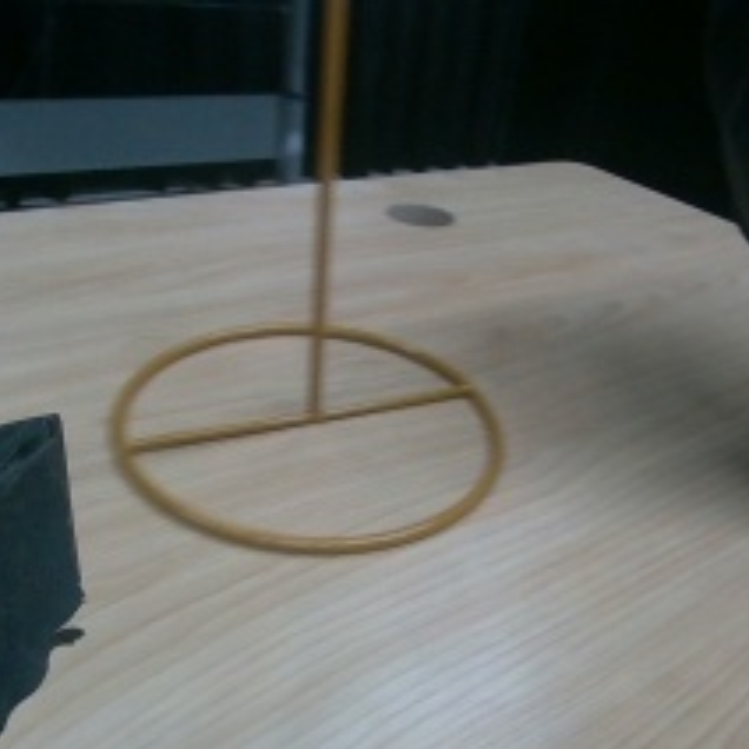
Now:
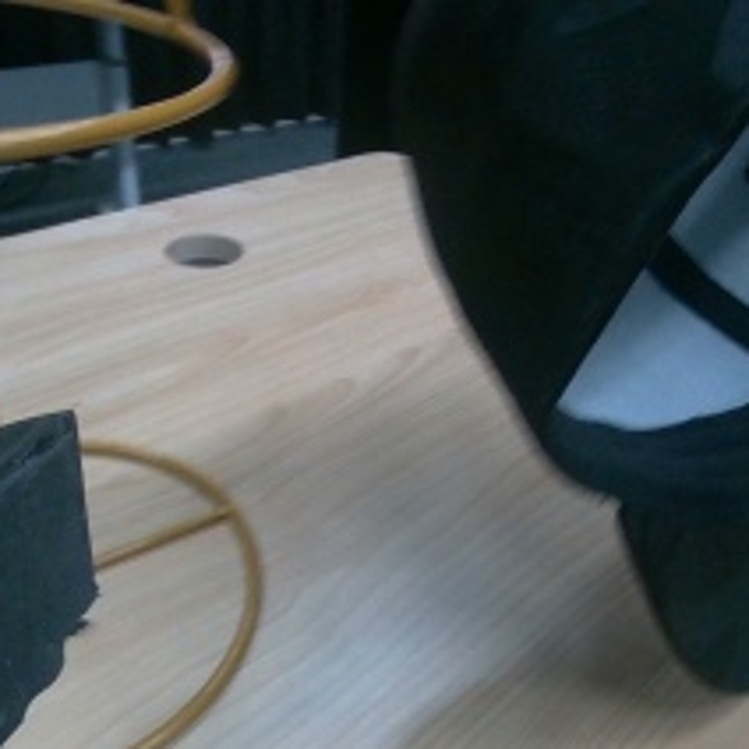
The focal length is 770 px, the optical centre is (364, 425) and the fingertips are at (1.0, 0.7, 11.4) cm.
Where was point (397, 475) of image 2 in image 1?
[614, 387]
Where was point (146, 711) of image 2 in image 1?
[413, 510]
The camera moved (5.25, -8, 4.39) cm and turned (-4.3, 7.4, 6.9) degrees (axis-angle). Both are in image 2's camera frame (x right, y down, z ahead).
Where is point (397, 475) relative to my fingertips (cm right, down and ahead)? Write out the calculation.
In image 1: (614, 387)
Lens distortion: small
With the camera's turn undone = (614, 387) rotated by (4.3, -7.4, -6.9) degrees = (500, 308)
Parallax in y = 308 - 475 = -167 px
Pixels from centre = 308 - 425 = -117 px
Depth = (focal length · move down - pixels from centre · move ahead) / parallax = (770 · (-8) - (-117) · 4.39) / (-167) = (-6160 - (-513.63)) / (-167) = -5646.37 / (-167) = 33.8 cm
Right of the camera = (x - centre x) · depth / focal length = (397 - 364) · 33.8 / 770 = 1.4 cm
Down from the camera = (y - centre y) · depth / focal length = (475 - 425) · 33.8 / 770 = 2.2 cm
From the fingertips = (right, down, depth) - fingertips = (1.4, 2.2, 33.8) - (1.0, 0.7, 11.4) = (0.4, 1.5, 22.4) cm
Is that point where the fingertips would close? no
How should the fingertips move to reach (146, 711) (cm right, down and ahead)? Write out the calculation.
In image 1: (413, 510)
Lens distortion: small
With the camera's turn undone = (413, 510) rotated by (4.3, -7.4, -6.9) degrees = (320, 451)
Parallax in y = 451 - 711 = -260 px
Pixels from centre = 451 - 425 = 26 px
Depth = (focal length · move down - pixels from centre · move ahead) / parallax = (770 · (-8) - 26 · 4.39) / (-260) = (-6160 - 114.14) / (-260) = -6274.14 / (-260) = 24.1 cm
Right of the camera = (x - centre x) · depth / focal length = (146 - 364) · 24.1 / 770 = -6.8 cm
Down from the camera = (y - centre y) · depth / focal length = (711 - 425) · 24.1 / 770 = 9.0 cm
From the fingertips = (right, down, depth) - fingertips = (-6.8, 9.0, 24.1) - (1.0, 0.7, 11.4) = (-7.8, 8.3, 12.7) cm
Is that point where the fingertips would close? no
